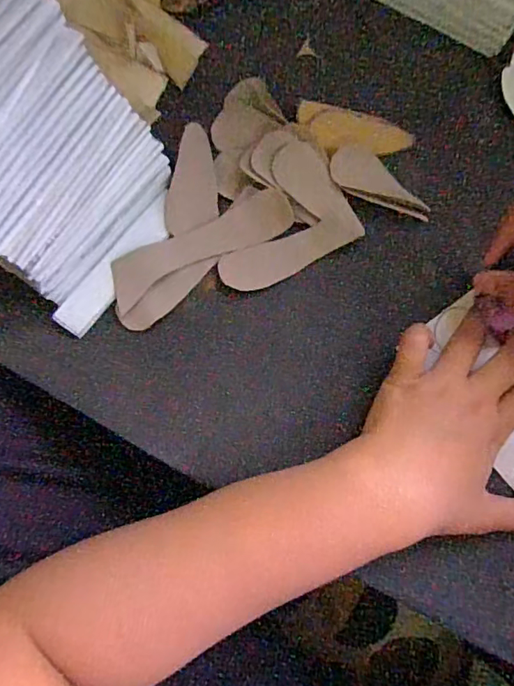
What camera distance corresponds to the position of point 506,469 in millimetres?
314

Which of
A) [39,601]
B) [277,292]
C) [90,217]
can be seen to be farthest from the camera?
[277,292]

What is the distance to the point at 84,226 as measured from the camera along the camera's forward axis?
28.2 cm

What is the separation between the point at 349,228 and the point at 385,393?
10.7 cm

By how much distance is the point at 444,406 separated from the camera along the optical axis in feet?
0.892

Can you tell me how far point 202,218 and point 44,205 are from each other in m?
0.094

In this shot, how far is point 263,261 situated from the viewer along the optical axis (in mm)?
314

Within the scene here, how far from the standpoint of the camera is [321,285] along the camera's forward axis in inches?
12.40

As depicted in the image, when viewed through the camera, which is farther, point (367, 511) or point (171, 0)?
point (171, 0)

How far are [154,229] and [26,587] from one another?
211 millimetres

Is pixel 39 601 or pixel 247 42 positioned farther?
pixel 247 42

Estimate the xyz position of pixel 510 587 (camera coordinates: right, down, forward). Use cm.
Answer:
(15.7, 15.1, 31.0)

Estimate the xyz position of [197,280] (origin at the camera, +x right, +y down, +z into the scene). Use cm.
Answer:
(-3.7, -3.8, 31.0)

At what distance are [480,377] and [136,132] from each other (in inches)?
9.34

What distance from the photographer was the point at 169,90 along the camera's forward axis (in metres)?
0.320

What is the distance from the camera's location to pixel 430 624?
1.045ft

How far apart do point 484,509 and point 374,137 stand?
237 millimetres

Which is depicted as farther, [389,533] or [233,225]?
[233,225]

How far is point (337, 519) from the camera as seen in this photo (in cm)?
26.1

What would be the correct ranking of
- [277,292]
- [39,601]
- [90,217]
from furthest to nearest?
[277,292]
[90,217]
[39,601]

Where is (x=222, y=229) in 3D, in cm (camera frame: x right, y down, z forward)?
(-2.2, -7.1, 31.6)

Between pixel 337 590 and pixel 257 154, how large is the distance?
0.292 m

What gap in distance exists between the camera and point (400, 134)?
335 millimetres
